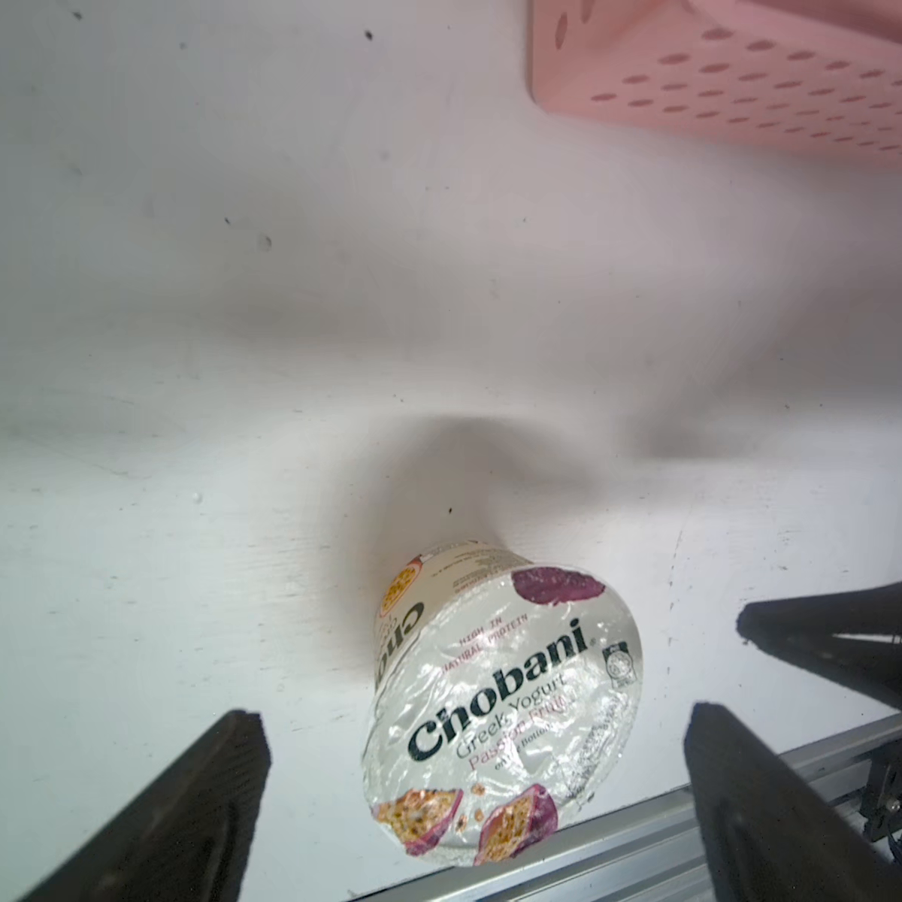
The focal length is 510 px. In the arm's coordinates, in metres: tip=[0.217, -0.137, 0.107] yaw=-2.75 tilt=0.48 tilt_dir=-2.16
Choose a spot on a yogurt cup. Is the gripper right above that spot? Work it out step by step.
Yogurt cup: at (511, 655)
Where the gripper would land: (417, 615)
Offset right in the picture: about 0.025 m
Offset up in the picture: about -0.013 m
Picture right, in the arm's axes = (cos(yaw), sin(yaw)) = (cos(-2.75), sin(-2.75)) = (-0.924, -0.382)
Picture up, in the arm's axes = (-sin(yaw), cos(yaw)) = (0.382, -0.924)
Move = offset right * picture right + offset up * picture up = 0.025 * (-0.924, -0.382) + (-0.013) * (0.382, -0.924) = (-0.028, 0.002) m
Target = tip + move = (0.217, -0.137) + (-0.028, 0.002) = (0.189, -0.135) m
Length of the move = sqrt((-0.028)^2 + 0.002^2) = 0.028 m
Lined up (within 0.02 m)? 0.028 >= 0.02, so no
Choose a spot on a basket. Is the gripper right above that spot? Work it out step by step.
Basket: at (721, 70)
Where the gripper would land: (417, 615)
Offset right in the picture: about 0.086 m
Offset up in the picture: about 0.132 m
Picture right, in the arm's axes = (cos(yaw), sin(yaw)) = (cos(-2.75), sin(-2.75)) = (-0.924, -0.382)
Picture up, in the arm's axes = (-sin(yaw), cos(yaw)) = (0.382, -0.924)
Move = offset right * picture right + offset up * picture up = 0.086 * (-0.924, -0.382) + 0.132 * (0.382, -0.924) = (-0.029, -0.155) m
Target = tip + move = (0.217, -0.137) + (-0.029, -0.155) = (0.188, -0.292) m
Length of the move = sqrt((-0.029)^2 + (-0.155)^2) = 0.158 m
Lined up (within 0.02 m)? 0.158 >= 0.02, so no
